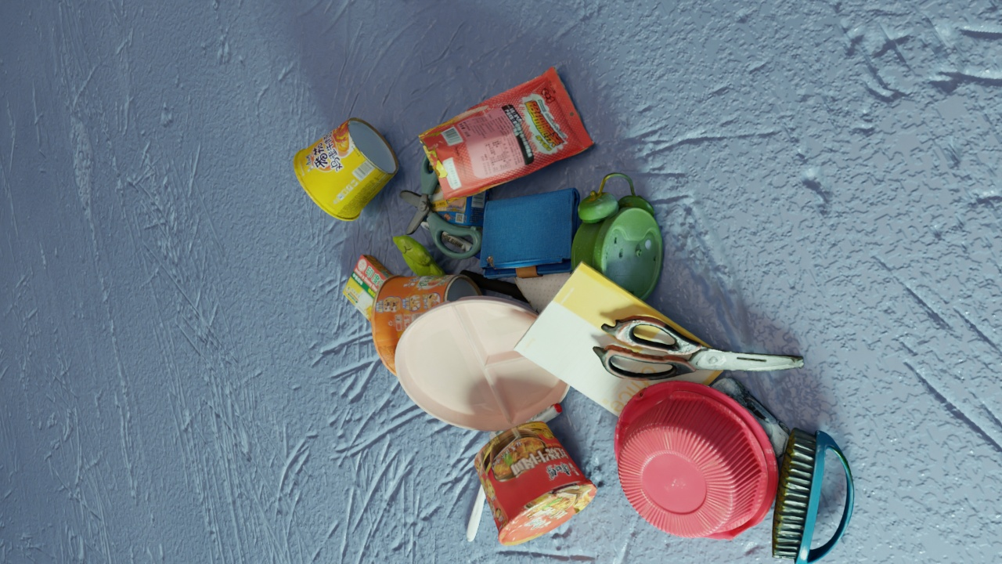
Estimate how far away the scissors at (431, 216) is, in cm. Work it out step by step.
Edge pixels: (420, 172), (480, 249)
True size across the view ≈ 13.6 cm
Size in the image = sqrt((480 - 420)^2 + (249 - 172)^2) = 98 px
Focal length ≈ 720 px
Distance = focal length * true size / size in the image = 720 * 13.6 / 98 = 99.9 cm
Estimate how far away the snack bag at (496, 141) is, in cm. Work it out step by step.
Edge pixels: (436, 173), (574, 105)
True size across the view ≈ 20.1 cm
Size in the image = sqrt((574 - 436)^2 + (173 - 105)^2) = 154 px
Distance = focal length * true size / size in the image = 720 * 20.1 / 154 = 94.0 cm
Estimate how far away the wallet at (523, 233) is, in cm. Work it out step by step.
Edge pixels: (482, 229), (577, 229)
True size across the view ≈ 11.9 cm
Size in the image = 577 - 482 = 95 px
Distance = focal length * true size / size in the image = 720 * 11.9 / 95 = 90.2 cm
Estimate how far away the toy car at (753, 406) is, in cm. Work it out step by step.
Edge pixels: (720, 378), (785, 449)
True size across the view ≈ 10.7 cm
Size in the image = sqrt((785 - 720)^2 + (449 - 378)^2) = 96 px
Distance = focal length * true size / size in the image = 720 * 10.7 / 96 = 80.2 cm
